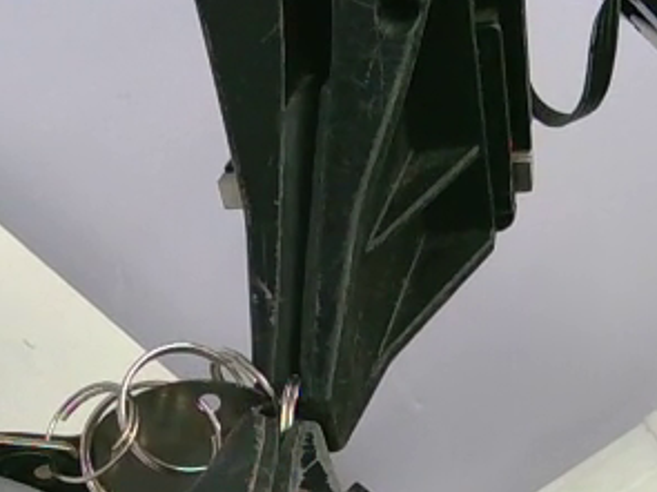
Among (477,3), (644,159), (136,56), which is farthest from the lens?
(136,56)

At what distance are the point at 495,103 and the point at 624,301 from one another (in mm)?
545

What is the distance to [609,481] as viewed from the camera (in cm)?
41.7

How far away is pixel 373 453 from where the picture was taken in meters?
0.771

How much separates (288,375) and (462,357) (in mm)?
599

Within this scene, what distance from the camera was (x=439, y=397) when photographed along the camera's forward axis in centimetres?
74.8

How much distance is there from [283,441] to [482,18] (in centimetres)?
11.1

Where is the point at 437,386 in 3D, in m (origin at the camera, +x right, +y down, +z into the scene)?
(0.093, 0.121, 0.746)

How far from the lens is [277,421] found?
0.139 m

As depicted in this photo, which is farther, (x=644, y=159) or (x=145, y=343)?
(x=145, y=343)

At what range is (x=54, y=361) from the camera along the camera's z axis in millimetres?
641

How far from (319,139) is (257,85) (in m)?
0.017

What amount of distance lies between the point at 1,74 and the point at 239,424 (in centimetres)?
71.2

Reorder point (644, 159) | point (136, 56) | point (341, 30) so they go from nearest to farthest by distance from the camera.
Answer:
1. point (341, 30)
2. point (644, 159)
3. point (136, 56)

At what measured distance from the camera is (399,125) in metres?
0.187

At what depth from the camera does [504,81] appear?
0.199 m

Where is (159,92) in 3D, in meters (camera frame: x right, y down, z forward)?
(-0.142, -0.127, 0.746)

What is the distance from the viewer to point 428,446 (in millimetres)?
757

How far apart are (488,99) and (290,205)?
0.062m

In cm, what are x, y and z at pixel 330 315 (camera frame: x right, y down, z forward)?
(0.0, 1.2, 15.3)

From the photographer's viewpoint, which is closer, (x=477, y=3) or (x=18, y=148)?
(x=477, y=3)

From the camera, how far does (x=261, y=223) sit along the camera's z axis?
16.3cm

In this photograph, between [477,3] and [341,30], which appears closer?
[341,30]
